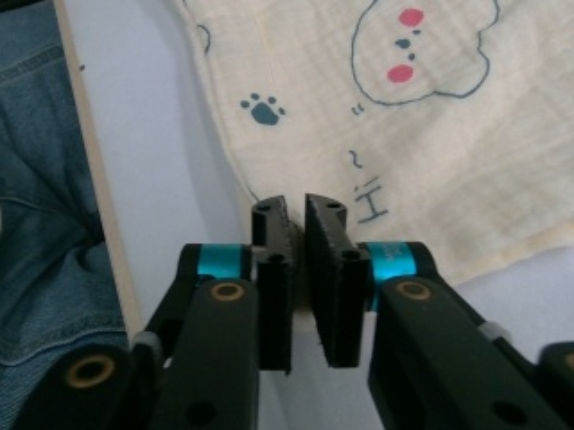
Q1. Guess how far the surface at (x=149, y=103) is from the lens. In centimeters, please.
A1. 16 centimeters.

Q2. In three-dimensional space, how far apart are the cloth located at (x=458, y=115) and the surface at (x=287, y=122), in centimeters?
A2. 6 centimeters.

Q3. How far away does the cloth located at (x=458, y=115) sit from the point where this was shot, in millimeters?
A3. 142 millimeters.

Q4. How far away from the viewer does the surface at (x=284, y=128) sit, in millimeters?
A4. 145 millimeters.

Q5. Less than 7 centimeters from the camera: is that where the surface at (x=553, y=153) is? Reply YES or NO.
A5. NO.

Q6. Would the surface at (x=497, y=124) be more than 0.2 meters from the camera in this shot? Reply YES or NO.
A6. NO.

